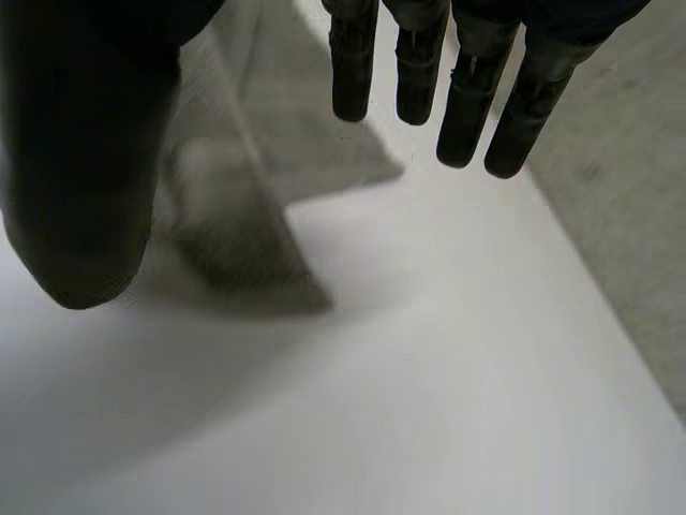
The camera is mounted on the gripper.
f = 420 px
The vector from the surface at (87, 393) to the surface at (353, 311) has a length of 0.194 metres.
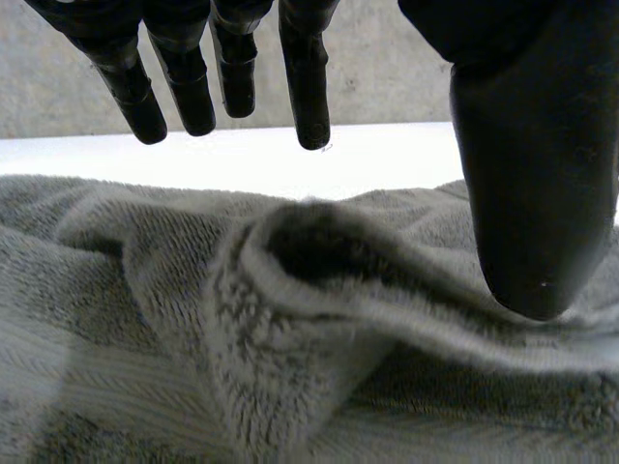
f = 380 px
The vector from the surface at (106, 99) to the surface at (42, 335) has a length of 0.513 metres.
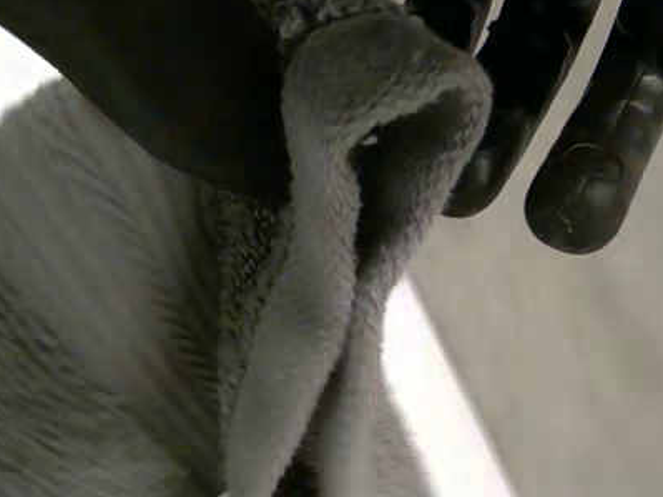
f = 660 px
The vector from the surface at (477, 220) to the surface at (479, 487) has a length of 0.243 metres.
